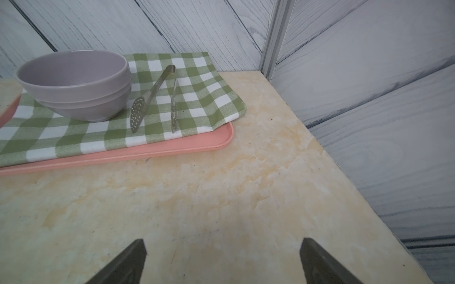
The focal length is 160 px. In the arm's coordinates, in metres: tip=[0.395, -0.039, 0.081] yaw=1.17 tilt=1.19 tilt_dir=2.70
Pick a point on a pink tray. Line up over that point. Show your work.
Pink tray: pixel (172, 152)
Where the gripper would land: (218, 261)
Offset right in the image ~ -0.064 m
Offset up in the image ~ 0.105 m
Image right, in the arm's axes = (cos(yaw), sin(yaw)) = (cos(1.17), sin(1.17)) = (0.390, 0.921)
Image up, in the arm's axes = (-sin(yaw), cos(yaw)) = (-0.921, 0.390)
Move = offset right * image right + offset up * image up = -0.064 * (0.390, 0.921) + 0.105 * (-0.921, 0.390) = (-0.122, -0.018) m
New position = tip + move = (0.395, -0.039) + (-0.122, -0.018) = (0.273, -0.057) m
Distance to move = sqrt((-0.122)**2 + (-0.018)**2) = 0.123 m
Lined up already (within 0.02 m)? 0.123 >= 0.02, so no
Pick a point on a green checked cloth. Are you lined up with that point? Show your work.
Green checked cloth: pixel (209, 98)
Where the gripper would land: (218, 261)
Offset right in the image ~ -0.025 m
Offset up in the image ~ 0.218 m
Image right, in the arm's axes = (cos(yaw), sin(yaw)) = (cos(1.17), sin(1.17)) = (0.390, 0.921)
Image up, in the arm's axes = (-sin(yaw), cos(yaw)) = (-0.921, 0.390)
Move = offset right * image right + offset up * image up = -0.025 * (0.390, 0.921) + 0.218 * (-0.921, 0.390) = (-0.211, 0.062) m
New position = tip + move = (0.395, -0.039) + (-0.211, 0.062) = (0.184, 0.023) m
Distance to move = sqrt((-0.211)**2 + 0.062**2) = 0.220 m
Lined up (within 0.02 m)? 0.220 >= 0.02, so no
